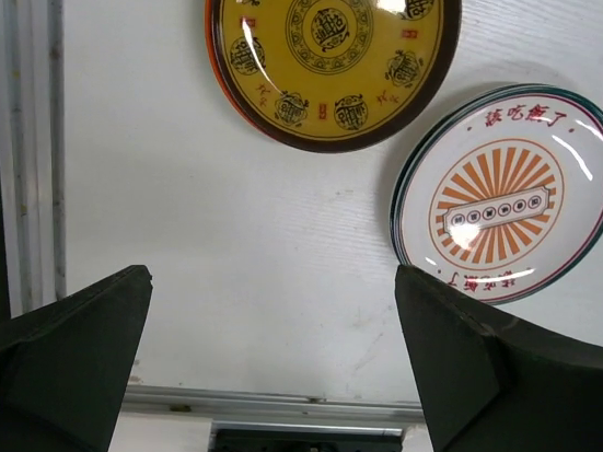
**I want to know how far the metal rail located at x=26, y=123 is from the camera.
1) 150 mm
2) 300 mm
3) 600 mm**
2

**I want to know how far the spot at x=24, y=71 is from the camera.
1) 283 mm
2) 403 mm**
1

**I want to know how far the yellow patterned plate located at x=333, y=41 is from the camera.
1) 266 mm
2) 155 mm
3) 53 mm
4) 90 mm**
1

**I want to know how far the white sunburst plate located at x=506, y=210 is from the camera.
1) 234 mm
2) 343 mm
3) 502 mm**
2

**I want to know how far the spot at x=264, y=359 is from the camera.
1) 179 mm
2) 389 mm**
2

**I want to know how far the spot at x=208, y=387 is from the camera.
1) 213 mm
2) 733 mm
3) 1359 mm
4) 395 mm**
4

